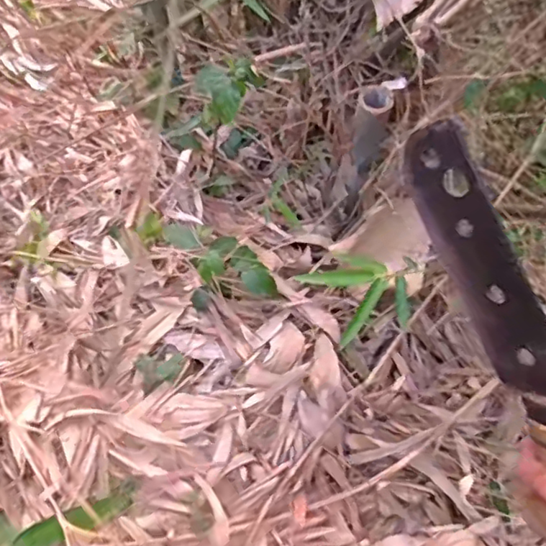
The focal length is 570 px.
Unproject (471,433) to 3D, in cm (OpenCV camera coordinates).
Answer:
(45.9, 37.2, 140.7)

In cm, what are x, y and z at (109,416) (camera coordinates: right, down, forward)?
(-37.5, 32.2, 129.9)

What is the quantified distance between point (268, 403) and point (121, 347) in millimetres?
384

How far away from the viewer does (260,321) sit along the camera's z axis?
1438mm

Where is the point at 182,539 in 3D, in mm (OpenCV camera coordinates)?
(-197, 562, 1237)

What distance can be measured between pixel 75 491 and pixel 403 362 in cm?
88.3

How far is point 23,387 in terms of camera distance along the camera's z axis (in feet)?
4.373

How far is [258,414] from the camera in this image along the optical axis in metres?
1.291

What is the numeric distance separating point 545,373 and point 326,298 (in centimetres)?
106.5

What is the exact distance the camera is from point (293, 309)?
4.789ft

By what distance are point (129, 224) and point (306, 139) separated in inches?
24.26

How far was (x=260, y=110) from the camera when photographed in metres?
1.773

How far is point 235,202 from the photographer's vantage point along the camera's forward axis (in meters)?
1.733

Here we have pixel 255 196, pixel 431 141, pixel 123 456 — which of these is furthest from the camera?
pixel 255 196

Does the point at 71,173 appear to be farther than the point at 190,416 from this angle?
Yes

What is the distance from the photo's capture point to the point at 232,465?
4.256 feet

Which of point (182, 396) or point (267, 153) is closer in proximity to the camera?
point (182, 396)

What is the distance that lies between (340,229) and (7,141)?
39.13 inches

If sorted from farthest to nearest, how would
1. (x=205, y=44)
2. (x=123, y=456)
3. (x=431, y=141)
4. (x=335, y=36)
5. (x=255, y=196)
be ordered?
(x=205, y=44) > (x=255, y=196) > (x=335, y=36) > (x=123, y=456) > (x=431, y=141)

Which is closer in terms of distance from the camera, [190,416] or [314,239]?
[190,416]

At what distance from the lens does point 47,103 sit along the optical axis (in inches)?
77.31

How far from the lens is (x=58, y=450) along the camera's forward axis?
126.7 cm

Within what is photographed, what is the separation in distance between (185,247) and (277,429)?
1.608ft
